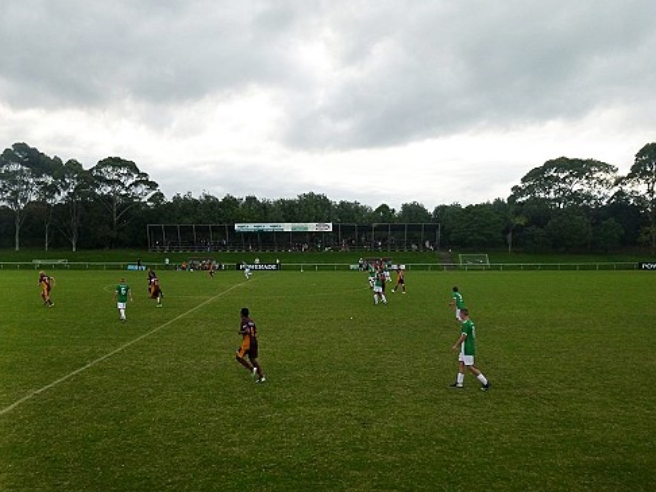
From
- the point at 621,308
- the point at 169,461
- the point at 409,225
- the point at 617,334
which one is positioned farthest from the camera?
the point at 409,225

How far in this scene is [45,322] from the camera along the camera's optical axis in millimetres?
17916

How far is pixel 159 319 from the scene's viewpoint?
19.3 m

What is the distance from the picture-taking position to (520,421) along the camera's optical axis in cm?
854

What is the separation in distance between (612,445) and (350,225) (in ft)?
220

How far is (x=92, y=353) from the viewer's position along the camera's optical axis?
520 inches

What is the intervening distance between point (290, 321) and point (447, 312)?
6.87 metres

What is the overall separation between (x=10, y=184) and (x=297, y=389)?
3197 inches

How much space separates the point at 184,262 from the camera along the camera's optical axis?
60480 millimetres

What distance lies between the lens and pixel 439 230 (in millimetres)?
73735

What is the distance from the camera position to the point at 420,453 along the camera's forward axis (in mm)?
7142

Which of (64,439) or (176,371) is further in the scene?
(176,371)

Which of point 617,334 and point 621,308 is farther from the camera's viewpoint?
point 621,308

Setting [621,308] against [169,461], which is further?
[621,308]

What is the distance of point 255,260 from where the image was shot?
2461 inches

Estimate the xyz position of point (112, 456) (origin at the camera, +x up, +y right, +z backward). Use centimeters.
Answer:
(-295, -303, -686)

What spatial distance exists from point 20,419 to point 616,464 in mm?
9205

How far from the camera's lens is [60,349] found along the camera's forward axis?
1357cm

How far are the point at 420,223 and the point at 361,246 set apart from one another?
9749 mm

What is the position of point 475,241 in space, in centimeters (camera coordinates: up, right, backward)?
(76, 2261, -7710)

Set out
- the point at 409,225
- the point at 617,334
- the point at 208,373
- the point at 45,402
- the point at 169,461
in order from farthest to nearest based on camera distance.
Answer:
the point at 409,225
the point at 617,334
the point at 208,373
the point at 45,402
the point at 169,461

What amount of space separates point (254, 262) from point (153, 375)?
5080cm

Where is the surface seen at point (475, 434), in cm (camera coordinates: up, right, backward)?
(-292, 228, -791)
